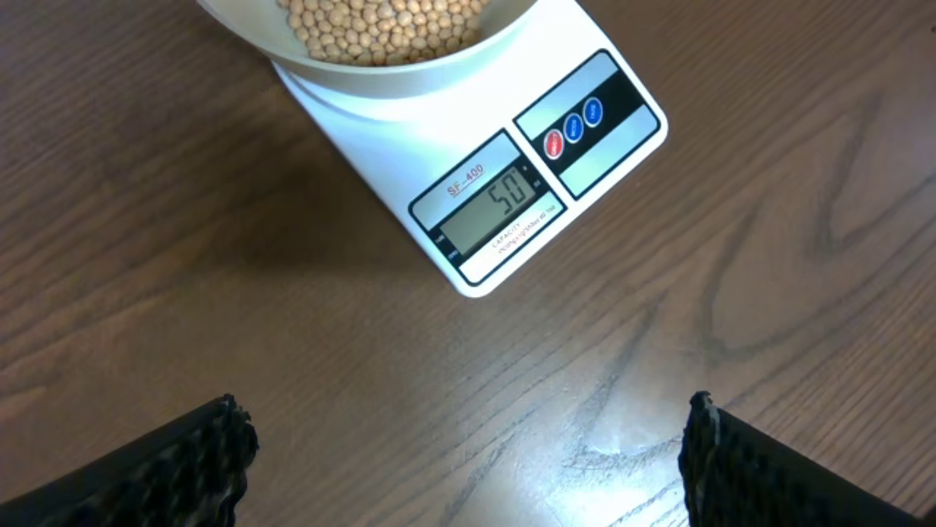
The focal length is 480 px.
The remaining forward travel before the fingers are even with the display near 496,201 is 17 cm.
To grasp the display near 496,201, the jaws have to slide right.
